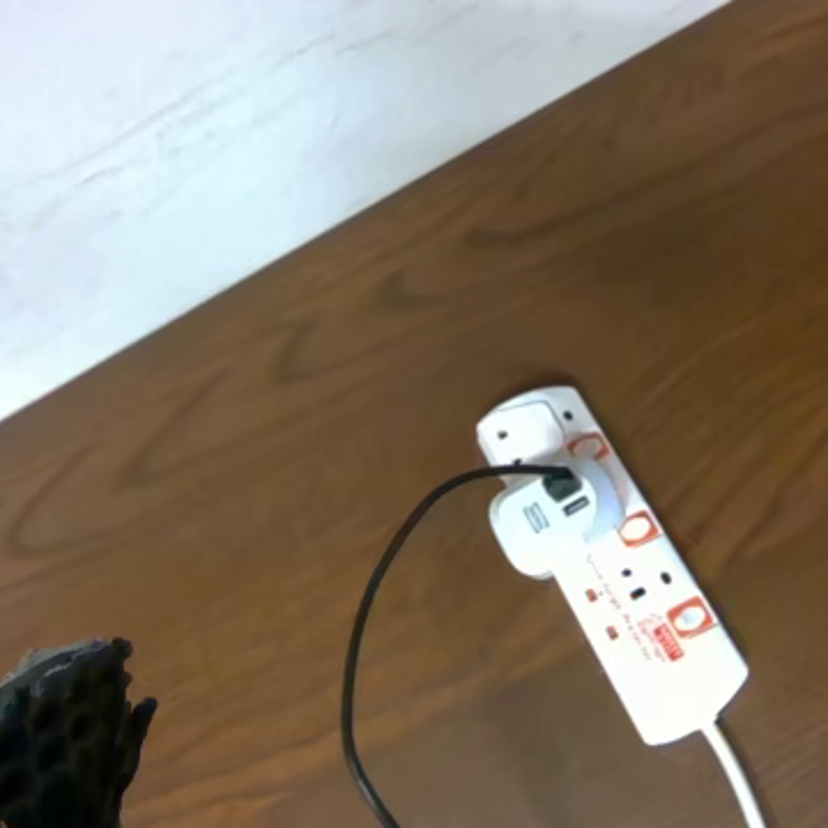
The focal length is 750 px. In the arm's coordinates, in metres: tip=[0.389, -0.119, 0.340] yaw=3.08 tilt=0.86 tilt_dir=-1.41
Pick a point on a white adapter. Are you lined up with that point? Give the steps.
White adapter: at (578, 527)
Spot straight below the gripper: (629, 722)
Offset right in the picture ≈ -0.017 m
Offset up in the picture ≈ 0.094 m
Picture right, in the arm's axes = (cos(yaw), sin(yaw)) = (cos(3.08), sin(3.08)) = (-0.998, 0.062)
Picture up, in the arm's axes = (-sin(yaw), cos(yaw)) = (-0.062, -0.998)
Move = offset right · picture right + offset up · picture up = -0.017 · (-0.998, 0.062) + 0.094 · (-0.062, -0.998) = (0.011, -0.095) m
Target = tip + move = (0.389, -0.119) + (0.011, -0.095) = (0.400, -0.214) m
Distance to move = √(0.011² + (-0.095)²) = 0.096 m
Lined up (within 0.02 m)? 0.096 ≥ 0.02, so no
